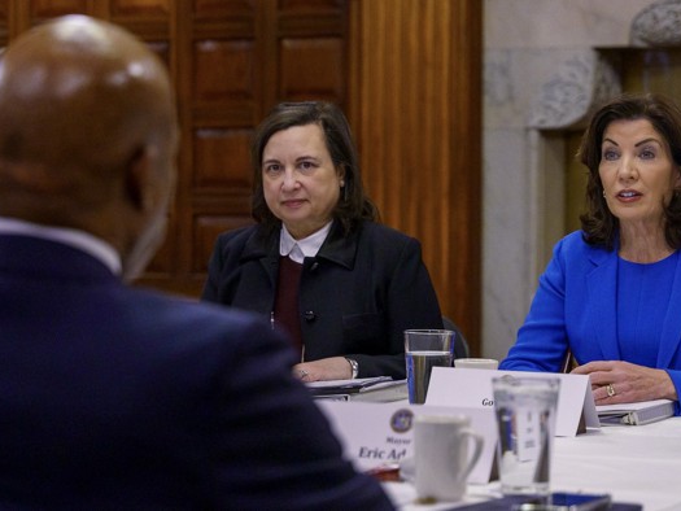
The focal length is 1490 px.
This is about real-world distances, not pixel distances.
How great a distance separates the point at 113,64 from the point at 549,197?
5255mm

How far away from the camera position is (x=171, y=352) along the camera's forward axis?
1.20 metres

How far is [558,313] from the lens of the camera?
3.53m

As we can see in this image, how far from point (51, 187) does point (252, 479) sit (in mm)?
299

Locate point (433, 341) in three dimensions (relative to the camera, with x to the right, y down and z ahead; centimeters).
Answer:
(18, 16, 280)

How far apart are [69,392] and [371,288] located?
2.56 metres

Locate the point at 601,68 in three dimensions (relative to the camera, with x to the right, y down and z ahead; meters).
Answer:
(1.09, -0.78, 6.21)

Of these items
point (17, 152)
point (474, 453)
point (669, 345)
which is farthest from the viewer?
point (669, 345)

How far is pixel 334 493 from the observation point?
1.28 m

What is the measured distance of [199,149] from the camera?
6.72 m

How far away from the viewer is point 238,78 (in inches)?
261

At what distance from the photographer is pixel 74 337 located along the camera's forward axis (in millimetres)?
1217

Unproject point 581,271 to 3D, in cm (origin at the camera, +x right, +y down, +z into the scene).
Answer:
(57, 4, 351)

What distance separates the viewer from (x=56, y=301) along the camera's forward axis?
1247 millimetres

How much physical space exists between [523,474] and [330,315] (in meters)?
1.85

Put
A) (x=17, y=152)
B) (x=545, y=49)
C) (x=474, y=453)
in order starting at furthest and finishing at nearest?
(x=545, y=49) → (x=474, y=453) → (x=17, y=152)

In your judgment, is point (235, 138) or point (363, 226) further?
point (235, 138)

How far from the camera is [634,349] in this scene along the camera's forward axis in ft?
11.1

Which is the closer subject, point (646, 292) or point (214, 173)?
point (646, 292)

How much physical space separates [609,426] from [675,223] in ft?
2.65

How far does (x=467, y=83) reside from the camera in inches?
245

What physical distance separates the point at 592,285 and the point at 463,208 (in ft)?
9.21

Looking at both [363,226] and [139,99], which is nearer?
[139,99]
